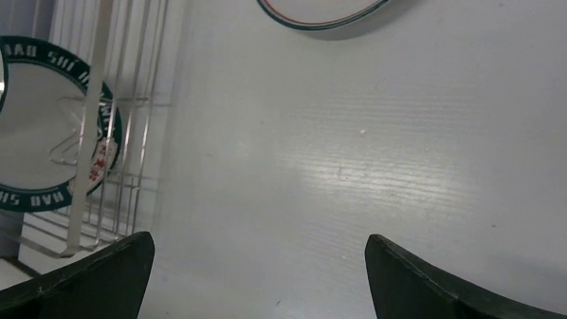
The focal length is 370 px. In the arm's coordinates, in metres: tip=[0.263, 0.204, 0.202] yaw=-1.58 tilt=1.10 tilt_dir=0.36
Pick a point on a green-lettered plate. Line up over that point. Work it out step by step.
Green-lettered plate: at (41, 136)
Going straight down, the gripper lands at: (390, 244)
Offset right in the picture ≈ -0.360 m
Offset up in the picture ≈ 0.121 m
Picture right, in the arm's axes = (cos(yaw), sin(yaw)) = (cos(-1.58), sin(-1.58)) = (-0.009, -1.000)
Picture up, in the arm's axes = (-sin(yaw), cos(yaw)) = (1.000, -0.009)
Move = offset right × picture right + offset up × picture up = -0.360 × (-0.009, -1.000) + 0.121 × (1.000, -0.009) = (0.124, 0.359) m
New position = tip + move = (0.263, 0.204) + (0.124, 0.359) = (0.387, 0.563) m
Length of the move = √(0.124² + 0.359²) = 0.380 m
Lined up before the move (within 0.02 m)? 0.380 ≥ 0.02, so no
